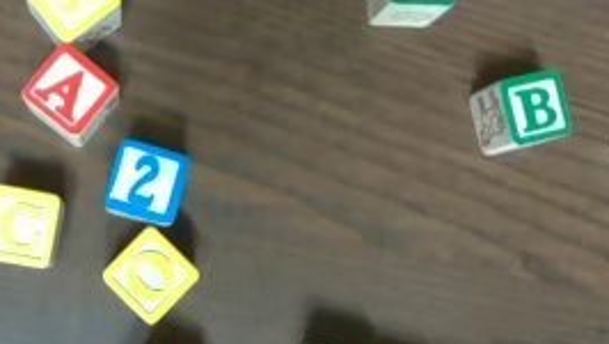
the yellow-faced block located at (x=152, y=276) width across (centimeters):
3.0
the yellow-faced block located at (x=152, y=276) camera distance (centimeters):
30.5
